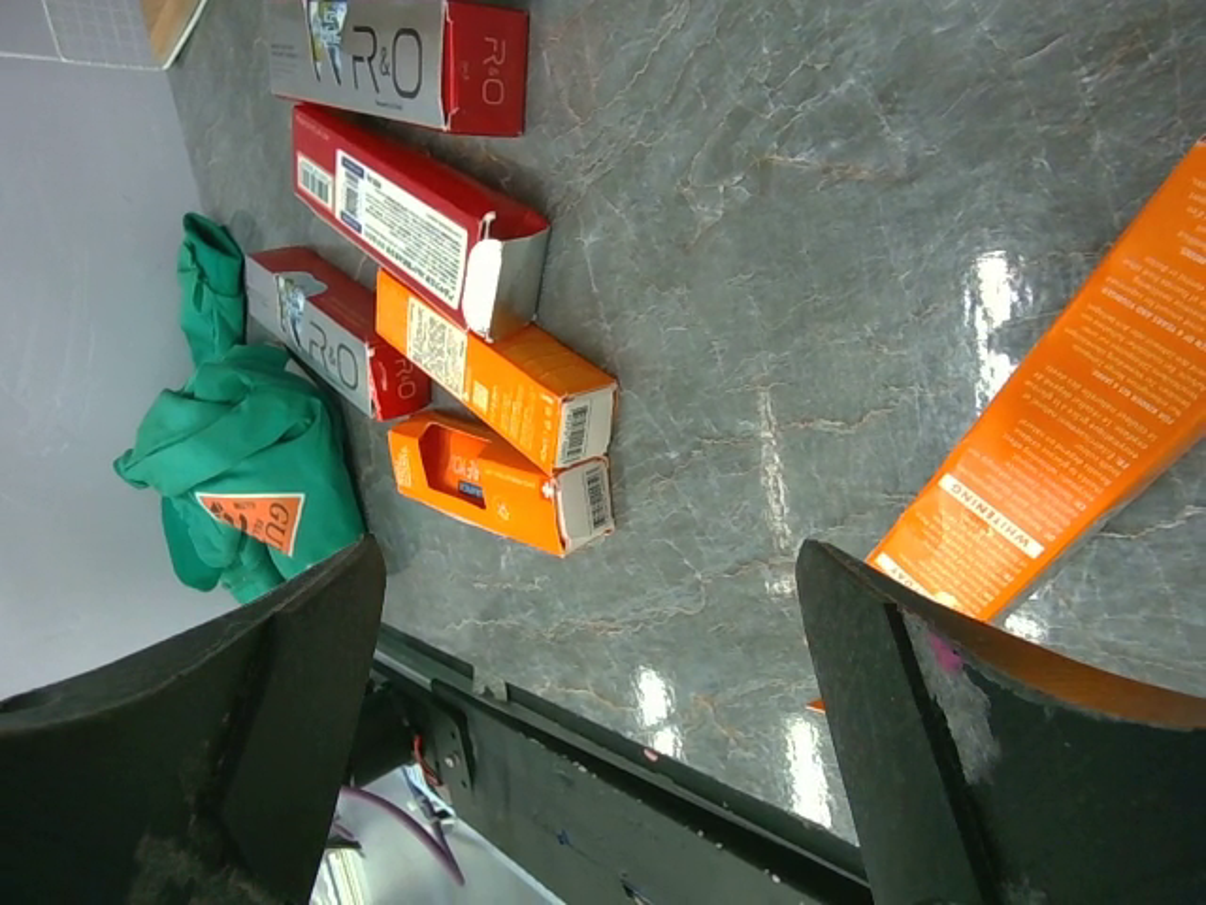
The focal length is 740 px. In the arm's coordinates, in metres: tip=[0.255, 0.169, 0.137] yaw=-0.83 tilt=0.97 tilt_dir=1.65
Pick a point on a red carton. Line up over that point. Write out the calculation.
Red carton: at (462, 244)
Spot straight below the gripper: (897, 432)
Offset right in the picture ≈ -0.179 m
Offset up in the picture ≈ 0.051 m
Picture right, in the arm's axes = (cos(yaw), sin(yaw)) = (cos(-0.83), sin(-0.83)) = (0.675, -0.738)
Picture up, in the arm's axes = (-sin(yaw), cos(yaw)) = (0.738, 0.675)
Move = offset right × picture right + offset up × picture up = -0.179 × (0.675, -0.738) + 0.051 × (0.738, 0.675) = (-0.083, 0.167) m
Goal = tip + move = (0.255, 0.169) + (-0.083, 0.167) = (0.172, 0.336) m
Length of the move = √((-0.083)² + 0.167²) = 0.186 m
Lined up to begin with (within 0.02 m)? 0.186 ≥ 0.02, so no
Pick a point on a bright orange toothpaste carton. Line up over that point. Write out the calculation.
Bright orange toothpaste carton: at (1103, 406)
Spot straight below the gripper: (897, 432)
Offset right in the picture ≈ 0.062 m
Offset up in the picture ≈ 0.028 m
Picture right, in the arm's axes = (cos(yaw), sin(yaw)) = (cos(-0.83), sin(-0.83)) = (0.675, -0.738)
Picture up, in the arm's axes = (-sin(yaw), cos(yaw)) = (0.738, 0.675)
Move = offset right × picture right + offset up × picture up = 0.062 × (0.675, -0.738) + 0.028 × (0.738, 0.675) = (0.063, -0.027) m
Goal = tip + move = (0.255, 0.169) + (0.063, -0.027) = (0.318, 0.142) m
Length of the move = √(0.063² + (-0.027)²) = 0.069 m
Lined up to begin with (within 0.02 m)? 0.069 ≥ 0.02, so no
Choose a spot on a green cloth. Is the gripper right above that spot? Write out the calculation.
Green cloth: at (249, 438)
Spot straight below the gripper: (897, 432)
Offset right in the picture ≈ -0.428 m
Offset up in the picture ≈ -0.087 m
Picture right, in the arm's axes = (cos(yaw), sin(yaw)) = (cos(-0.83), sin(-0.83)) = (0.675, -0.738)
Picture up, in the arm's axes = (-sin(yaw), cos(yaw)) = (0.738, 0.675)
Move = offset right × picture right + offset up × picture up = -0.428 × (0.675, -0.738) + (-0.087) × (0.738, 0.675) = (-0.353, 0.257) m
Goal = tip + move = (0.255, 0.169) + (-0.353, 0.257) = (-0.098, 0.426) m
Length of the move = √((-0.353)² + 0.257²) = 0.437 m
Lined up (within 0.02 m)? 0.437 ≥ 0.02, so no
